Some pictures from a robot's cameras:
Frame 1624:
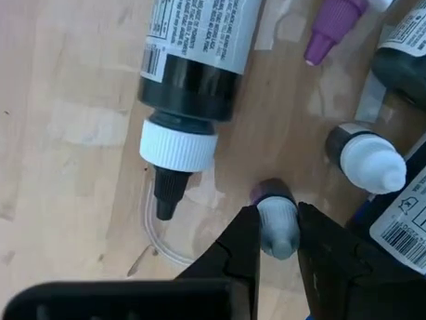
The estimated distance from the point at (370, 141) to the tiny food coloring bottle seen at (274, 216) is 4.2 centimeters.
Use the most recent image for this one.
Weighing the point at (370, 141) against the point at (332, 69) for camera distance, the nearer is the point at (370, 141).
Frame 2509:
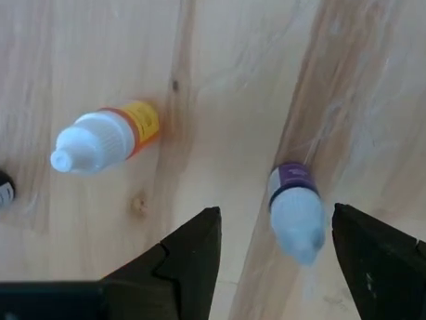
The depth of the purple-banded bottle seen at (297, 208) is 10.0 centimeters.
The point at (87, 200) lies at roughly 14.4 centimeters from the camera.
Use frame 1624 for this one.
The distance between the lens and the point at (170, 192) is 12.0 centimeters.
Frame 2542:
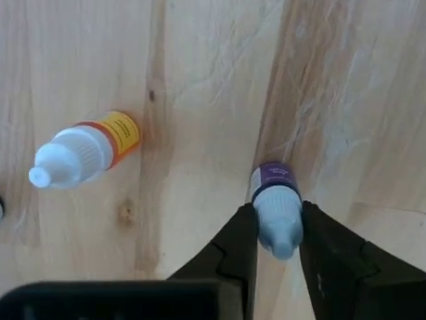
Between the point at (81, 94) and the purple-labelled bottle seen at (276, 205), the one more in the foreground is the purple-labelled bottle seen at (276, 205).
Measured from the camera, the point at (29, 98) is 13.2 centimeters away.
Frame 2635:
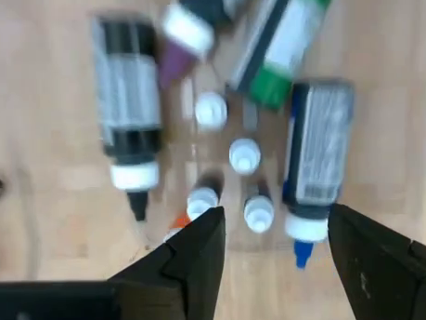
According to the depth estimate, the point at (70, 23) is 19.9 centimeters from the camera.
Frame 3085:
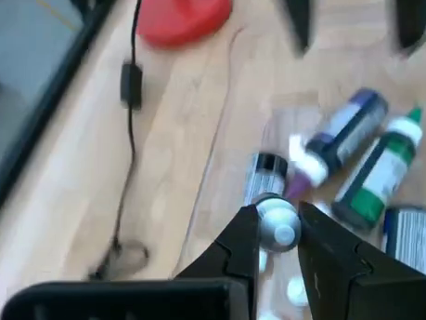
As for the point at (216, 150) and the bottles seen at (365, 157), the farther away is the point at (216, 150).
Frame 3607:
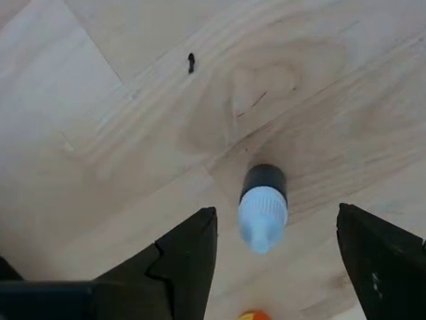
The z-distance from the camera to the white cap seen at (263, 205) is 10.4 centimeters.
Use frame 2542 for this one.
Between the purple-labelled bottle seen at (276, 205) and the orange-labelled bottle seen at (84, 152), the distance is 6.2 centimeters.
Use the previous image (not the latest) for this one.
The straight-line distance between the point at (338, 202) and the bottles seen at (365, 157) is 4.3 centimeters.
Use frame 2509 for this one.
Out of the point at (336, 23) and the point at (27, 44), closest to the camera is the point at (336, 23).
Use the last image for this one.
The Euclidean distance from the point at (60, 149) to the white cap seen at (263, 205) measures 10.1 centimeters.
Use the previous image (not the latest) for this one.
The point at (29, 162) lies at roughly 39.3 centimeters from the camera.
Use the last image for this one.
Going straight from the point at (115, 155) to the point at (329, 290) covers 12.5 centimeters.
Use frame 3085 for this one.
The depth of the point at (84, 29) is 48.3 centimeters.
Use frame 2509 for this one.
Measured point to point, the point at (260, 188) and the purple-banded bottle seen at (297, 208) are 3.1 centimeters apart.
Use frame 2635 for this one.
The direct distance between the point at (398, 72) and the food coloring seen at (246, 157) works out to 11.3 centimeters.
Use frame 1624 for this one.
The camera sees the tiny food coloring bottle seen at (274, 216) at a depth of 10.0 centimeters.
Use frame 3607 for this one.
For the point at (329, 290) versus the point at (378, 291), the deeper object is the point at (329, 290).
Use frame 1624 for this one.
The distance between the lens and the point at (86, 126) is 14.4 centimeters.
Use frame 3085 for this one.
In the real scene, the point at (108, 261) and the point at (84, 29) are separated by 36.9 centimeters, point to point.
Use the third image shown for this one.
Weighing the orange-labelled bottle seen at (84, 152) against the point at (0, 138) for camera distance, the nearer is the orange-labelled bottle seen at (84, 152).
